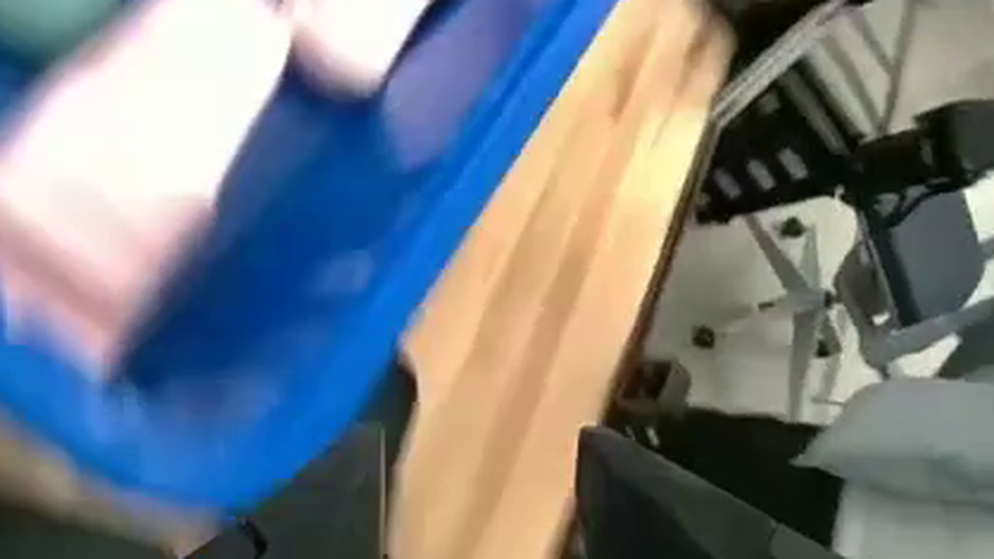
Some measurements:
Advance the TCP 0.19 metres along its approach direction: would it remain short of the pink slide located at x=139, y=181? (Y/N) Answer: Y.
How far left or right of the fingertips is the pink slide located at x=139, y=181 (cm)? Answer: Left 13.9 centimetres.
